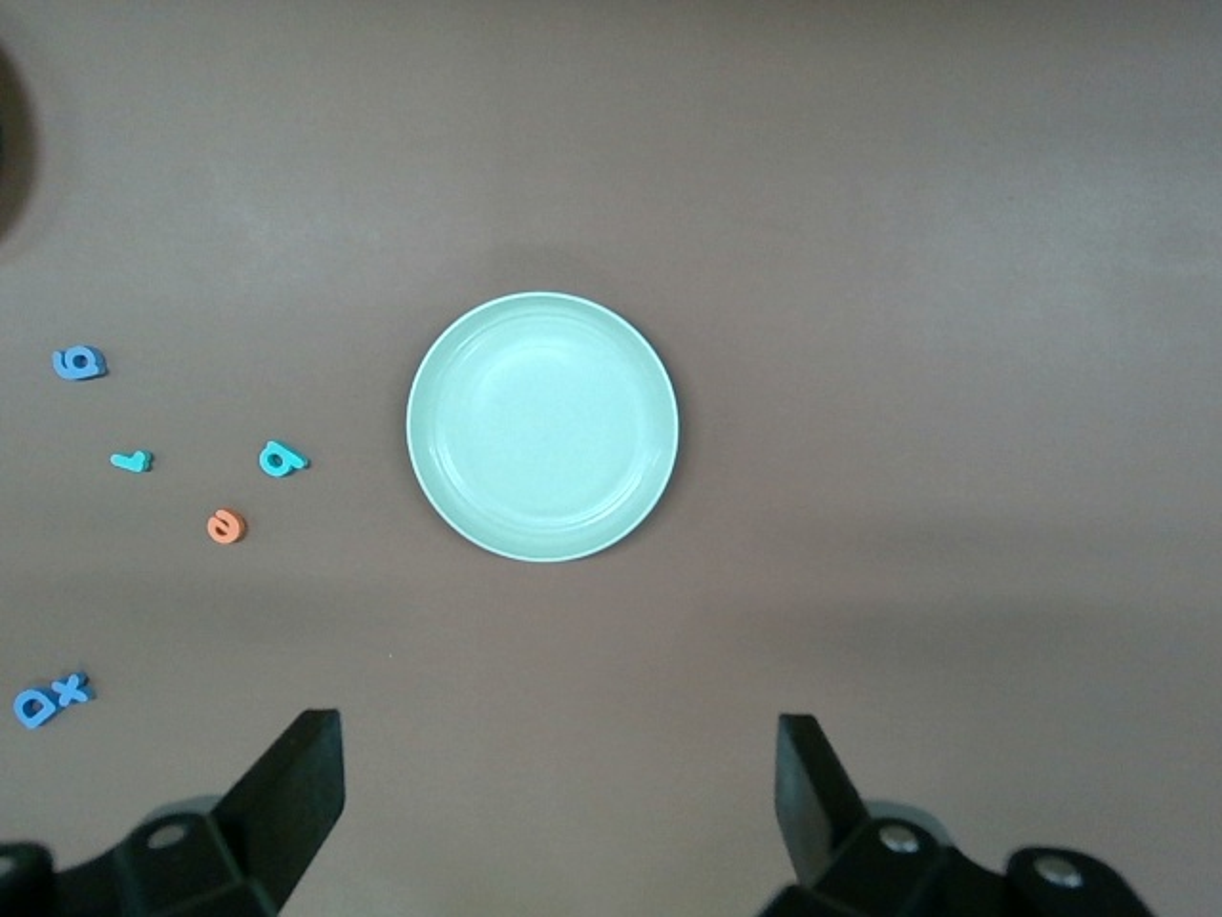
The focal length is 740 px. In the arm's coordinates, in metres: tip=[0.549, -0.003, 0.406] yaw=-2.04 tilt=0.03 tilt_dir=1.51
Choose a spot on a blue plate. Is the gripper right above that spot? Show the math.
Blue plate: at (541, 402)
Spot straight below the gripper: (611, 472)
Offset right in the image ≈ -0.052 m
Offset up in the image ≈ 0.054 m
Image right, in the arm's axes = (cos(yaw), sin(yaw)) = (cos(-2.04), sin(-2.04)) = (-0.452, -0.892)
Image up, in the arm's axes = (-sin(yaw), cos(yaw)) = (0.892, -0.452)
Move = offset right × image right + offset up × image up = -0.052 × (-0.452, -0.892) + 0.054 × (0.892, -0.452) = (0.072, 0.022) m
New position = tip + move = (0.549, -0.003) + (0.072, 0.022) = (0.621, 0.019) m
Distance to move = √(0.072² + 0.022²) = 0.075 m
Lined up (within 0.02 m)? 0.075 ≥ 0.02, so no
